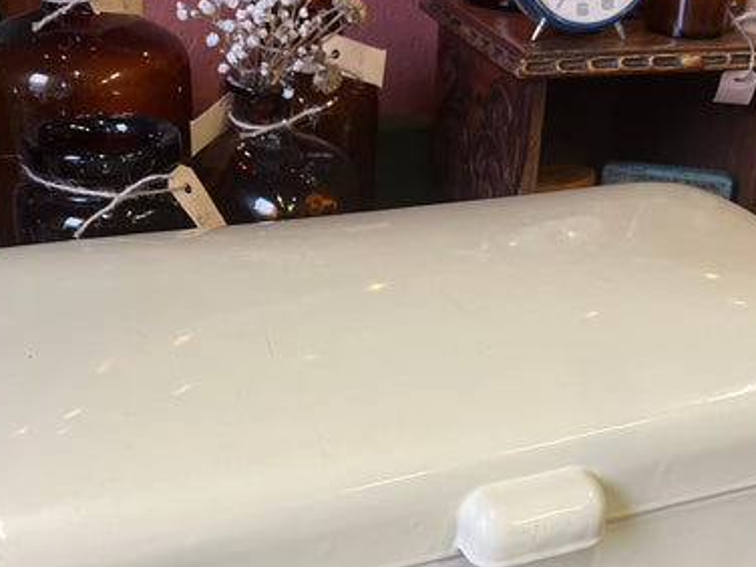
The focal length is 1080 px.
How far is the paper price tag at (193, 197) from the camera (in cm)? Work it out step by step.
Edges: (177, 166), (217, 228)
Physical size ~ 5.7 cm
Apparent size = sqrt((217 - 177)**2 + (228 - 166)**2) = 74 px
Depth = focal length * physical size / apparent size = 1080 * 5.7 / 74 = 83.2 cm
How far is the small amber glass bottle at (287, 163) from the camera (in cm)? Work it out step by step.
Edges: (192, 168), (353, 168)
Physical size ~ 14.3 cm
Apparent size = 353 - 192 = 161 px
Depth = focal length * physical size / apparent size = 1080 * 14.3 / 161 = 95.9 cm
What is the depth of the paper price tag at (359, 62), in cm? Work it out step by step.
Edges: (324, 50), (385, 70)
Physical size ~ 6.1 cm
Apparent size = sqrt((385 - 324)**2 + (70 - 50)**2) = 64 px
Depth = focal length * physical size / apparent size = 1080 * 6.1 / 64 = 102.9 cm
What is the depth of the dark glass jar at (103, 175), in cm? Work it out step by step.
Edges: (16, 216), (189, 217)
Physical size ~ 13.5 cm
Apparent size = sqrt((189 - 16)**2 + (217 - 216)**2) = 173 px
Depth = focal length * physical size / apparent size = 1080 * 13.5 / 173 = 84.3 cm
